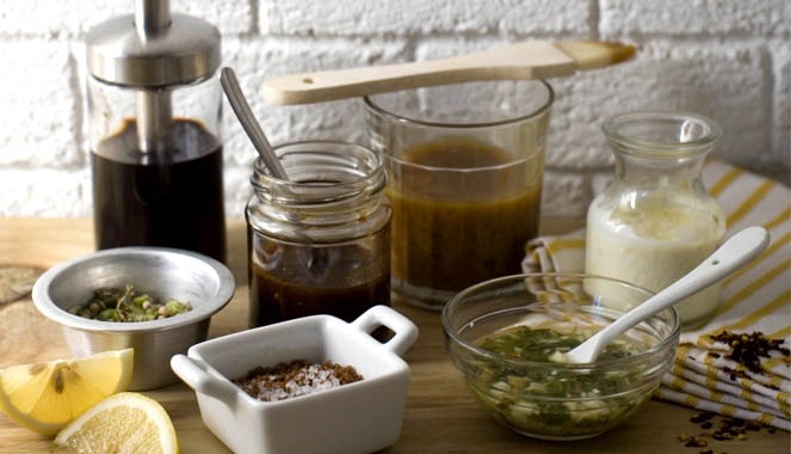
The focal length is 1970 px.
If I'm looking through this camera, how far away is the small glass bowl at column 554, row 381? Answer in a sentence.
The camera is 96.5 cm from the small glass bowl at column 554, row 381.
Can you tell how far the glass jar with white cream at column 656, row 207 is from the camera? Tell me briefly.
107.3 cm from the camera.
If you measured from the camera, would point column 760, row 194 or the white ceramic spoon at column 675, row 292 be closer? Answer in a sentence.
Pretty sure it's the white ceramic spoon at column 675, row 292.
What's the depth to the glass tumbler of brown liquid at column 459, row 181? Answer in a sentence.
It's roughly 109.7 cm from the lens.
